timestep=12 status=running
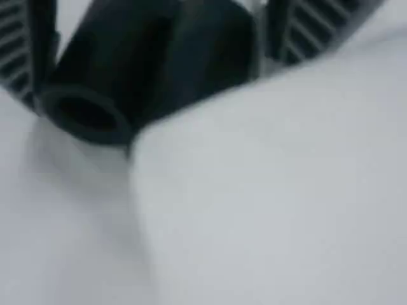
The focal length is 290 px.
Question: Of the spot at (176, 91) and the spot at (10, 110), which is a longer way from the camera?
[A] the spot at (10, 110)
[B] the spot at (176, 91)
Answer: A

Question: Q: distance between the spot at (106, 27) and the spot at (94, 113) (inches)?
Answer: 1.1 in

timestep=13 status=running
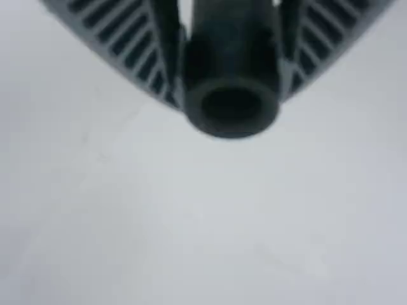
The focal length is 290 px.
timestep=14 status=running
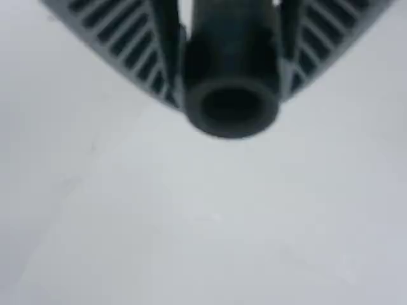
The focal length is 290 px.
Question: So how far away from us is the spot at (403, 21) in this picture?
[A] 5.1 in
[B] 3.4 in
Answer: A

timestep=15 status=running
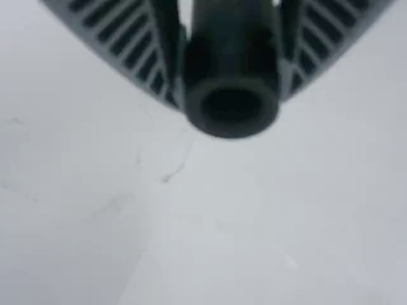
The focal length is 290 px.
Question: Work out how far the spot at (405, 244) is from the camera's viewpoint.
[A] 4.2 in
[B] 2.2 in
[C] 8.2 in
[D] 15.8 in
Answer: C

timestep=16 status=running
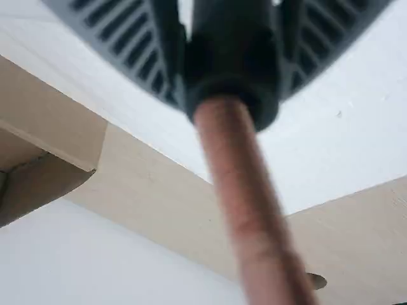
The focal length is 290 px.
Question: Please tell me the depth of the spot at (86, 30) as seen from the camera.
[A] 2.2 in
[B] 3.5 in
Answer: B

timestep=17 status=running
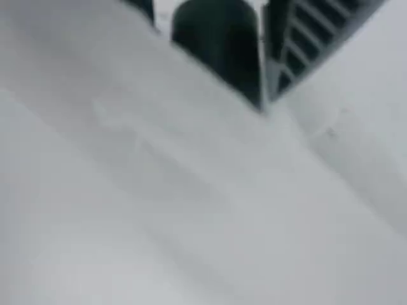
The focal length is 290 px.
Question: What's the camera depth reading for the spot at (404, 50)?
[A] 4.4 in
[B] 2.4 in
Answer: A

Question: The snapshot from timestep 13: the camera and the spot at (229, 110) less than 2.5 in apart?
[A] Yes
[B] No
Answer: B

